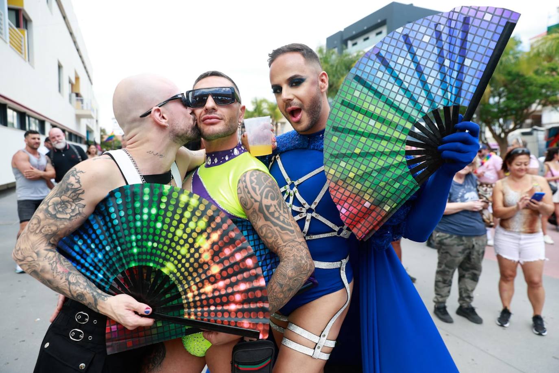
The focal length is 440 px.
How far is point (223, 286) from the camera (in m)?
1.000
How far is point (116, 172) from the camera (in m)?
1.092
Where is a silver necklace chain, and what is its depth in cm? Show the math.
Position in the image: (134, 165)
Edges: (125, 148), (145, 183)
Apparent size = √((145 − 125)² + (183 − 148)²) = 40 px
True size ≈ 10.6 cm
Depth = focal length × true size / apparent size = 440 × 10.6 / 40 = 116.6 cm
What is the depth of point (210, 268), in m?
1.000
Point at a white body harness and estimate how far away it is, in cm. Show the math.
Position in the image: (341, 265)
Edges: (308, 174), (316, 357)
Apparent size = √((316 − 308)² + (357 − 174)²) = 183 px
True size ≈ 53.7 cm
Depth = focal length × true size / apparent size = 440 × 53.7 / 183 = 129.1 cm
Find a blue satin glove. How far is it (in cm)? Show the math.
Position in the image: (459, 147)
Edges: (446, 173), (472, 122)
Apparent size = √((472 − 446)² + (173 − 122)²) = 57 px
True size ≈ 13.5 cm
Depth = focal length × true size / apparent size = 440 × 13.5 / 57 = 104.2 cm
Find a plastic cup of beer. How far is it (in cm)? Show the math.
Position in the image: (258, 135)
Edges: (257, 117), (261, 155)
Apparent size = √((261 − 257)² + (155 − 117)²) = 38 px
True size ≈ 11.0 cm
Depth = focal length × true size / apparent size = 440 × 11.0 / 38 = 127.4 cm
